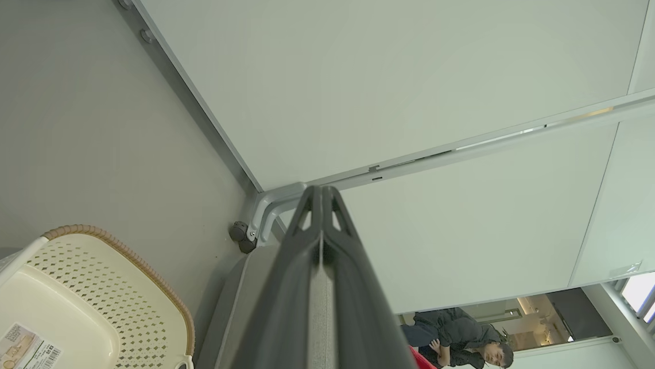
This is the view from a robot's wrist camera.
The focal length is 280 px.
Prompt: Work out how far the surface at (227, 225) is from the camera's viewpoint. Reply in plain English.
Response: It's about 88.0 cm away.

Prompt: Work out how far the surface at (193, 25) is from the camera's viewpoint. Reply in plain English.
Response: It's about 66.9 cm away.

Prompt: Work out how far the surface at (603, 355) is from the camera's viewpoint. Reply in plain English.
Response: It's about 307.5 cm away.

Prompt: Work out how far the surface at (555, 96) is from the camera's viewpoint. Reply in plain English.
Response: It's about 77.9 cm away.

Prompt: Work out how far the surface at (117, 338) is from the camera's viewpoint. Reply in plain English.
Response: It's about 47.1 cm away.

Prompt: Work out how far the surface at (232, 220) is from the camera's viewpoint. Reply in plain English.
Response: It's about 90.9 cm away.

Prompt: Give me the range from the camera to the surface at (400, 195). Reply in plain English.
Response: It's about 100.5 cm away.

